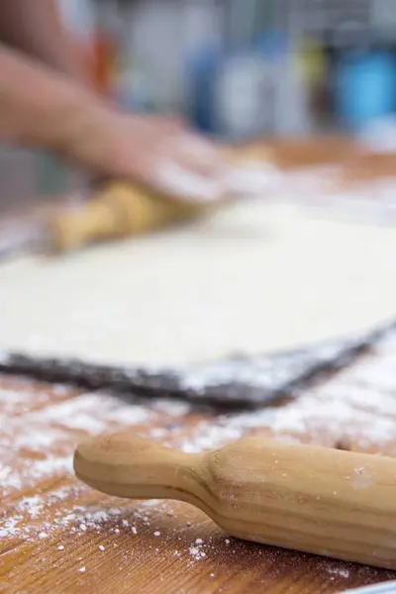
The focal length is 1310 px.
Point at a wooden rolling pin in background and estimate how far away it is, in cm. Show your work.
Position in the image: (142, 207)
Endpoints: (50, 237), (268, 161)
Size in the image = √((268 - 50)² + (237 - 161)²) = 231 px
Actual size ≈ 29.0 cm
Depth = focal length · actual size / size in the image = 1310 · 29.0 / 231 = 164.5 cm
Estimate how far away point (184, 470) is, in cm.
92.9
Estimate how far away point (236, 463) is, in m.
0.91
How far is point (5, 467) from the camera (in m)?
1.02
